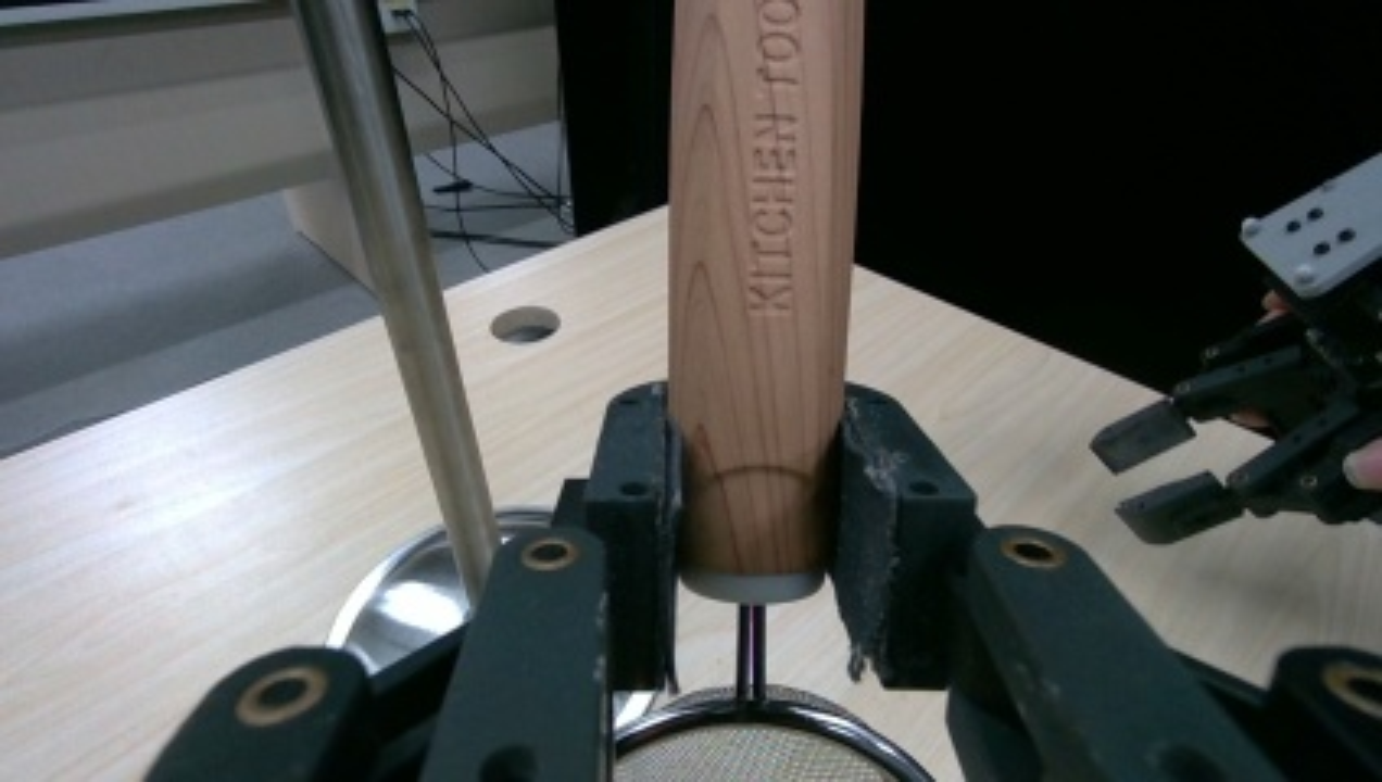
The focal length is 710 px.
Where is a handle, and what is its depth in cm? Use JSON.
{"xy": [764, 53], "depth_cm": 8.5}
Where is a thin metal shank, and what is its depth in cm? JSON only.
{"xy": [373, 184], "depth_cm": 17.5}
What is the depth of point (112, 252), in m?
2.056
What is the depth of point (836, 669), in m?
0.309
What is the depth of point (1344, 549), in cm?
37.0
